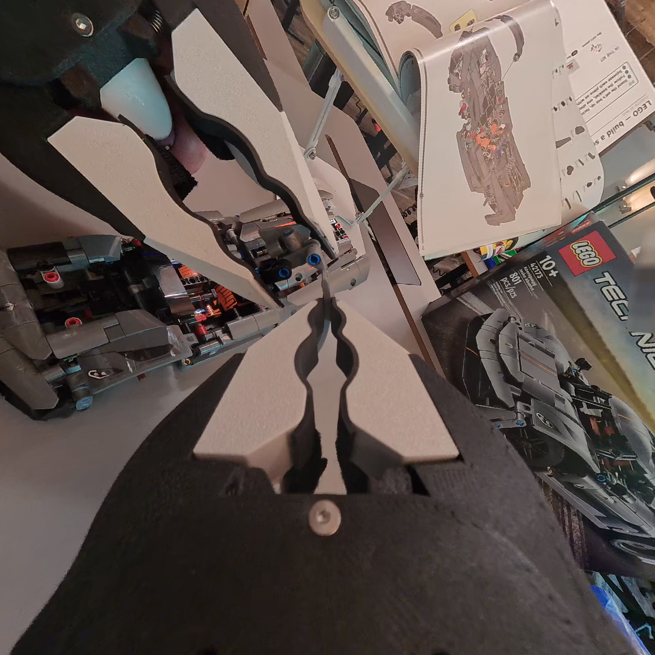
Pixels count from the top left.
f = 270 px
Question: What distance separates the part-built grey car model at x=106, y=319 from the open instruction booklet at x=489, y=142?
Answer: 40.9 cm

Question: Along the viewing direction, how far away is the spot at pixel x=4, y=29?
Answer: 8.3 cm

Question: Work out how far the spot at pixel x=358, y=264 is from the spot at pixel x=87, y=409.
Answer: 24.6 cm

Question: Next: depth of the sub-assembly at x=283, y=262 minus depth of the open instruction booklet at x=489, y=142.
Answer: -18.2 cm

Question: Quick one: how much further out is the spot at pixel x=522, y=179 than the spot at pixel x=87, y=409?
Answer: 15.7 cm

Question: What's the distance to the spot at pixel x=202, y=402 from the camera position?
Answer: 7.6 cm

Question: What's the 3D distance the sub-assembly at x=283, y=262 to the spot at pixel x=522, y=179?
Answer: 36.0 cm

